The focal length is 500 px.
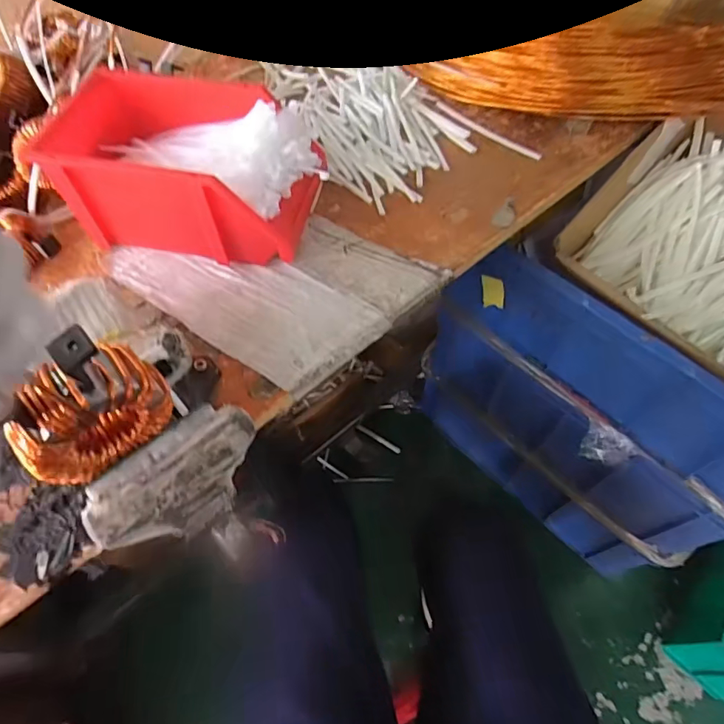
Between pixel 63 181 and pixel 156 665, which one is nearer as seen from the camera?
pixel 63 181

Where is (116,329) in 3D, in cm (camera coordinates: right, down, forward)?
(-17.3, -2.3, 34.9)

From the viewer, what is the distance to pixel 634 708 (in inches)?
37.98

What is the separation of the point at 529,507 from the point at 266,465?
61.4 centimetres

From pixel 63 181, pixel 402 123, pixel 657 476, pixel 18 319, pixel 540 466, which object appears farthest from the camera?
pixel 540 466

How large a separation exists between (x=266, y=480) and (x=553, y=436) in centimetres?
56.9

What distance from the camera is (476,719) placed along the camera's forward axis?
46.7 centimetres

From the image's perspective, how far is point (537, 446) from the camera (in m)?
0.933

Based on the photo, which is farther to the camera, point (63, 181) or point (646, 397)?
point (646, 397)

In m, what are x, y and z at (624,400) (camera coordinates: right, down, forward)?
(0.366, 0.054, 0.690)

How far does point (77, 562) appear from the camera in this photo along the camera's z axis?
1.264ft

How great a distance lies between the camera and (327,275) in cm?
51.5

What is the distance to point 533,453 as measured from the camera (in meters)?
0.950

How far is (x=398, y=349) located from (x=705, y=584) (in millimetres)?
805

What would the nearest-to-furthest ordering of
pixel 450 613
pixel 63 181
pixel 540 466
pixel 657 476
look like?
pixel 63 181 < pixel 450 613 < pixel 657 476 < pixel 540 466

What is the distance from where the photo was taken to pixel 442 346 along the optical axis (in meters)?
0.940

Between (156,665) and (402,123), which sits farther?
(156,665)

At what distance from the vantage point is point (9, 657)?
0.824 m

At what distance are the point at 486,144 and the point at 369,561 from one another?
0.895 metres

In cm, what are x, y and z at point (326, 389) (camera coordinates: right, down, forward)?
(-8.0, 6.3, 113.4)

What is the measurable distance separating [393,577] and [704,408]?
748 mm

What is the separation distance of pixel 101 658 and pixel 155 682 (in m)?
0.119

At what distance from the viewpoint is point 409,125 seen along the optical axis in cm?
61.1
